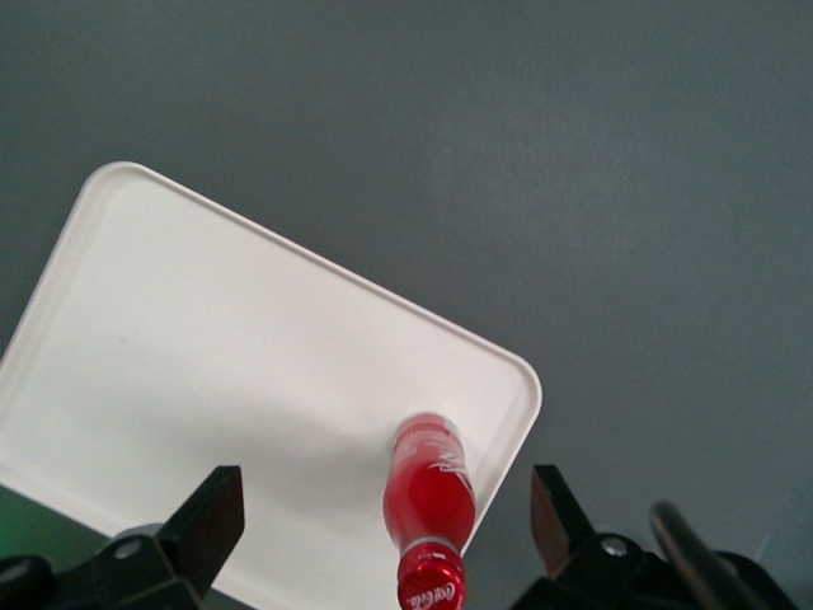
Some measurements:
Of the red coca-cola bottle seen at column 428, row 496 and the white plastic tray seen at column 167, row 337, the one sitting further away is the white plastic tray.
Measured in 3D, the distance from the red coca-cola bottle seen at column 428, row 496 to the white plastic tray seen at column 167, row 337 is 24.2 cm.
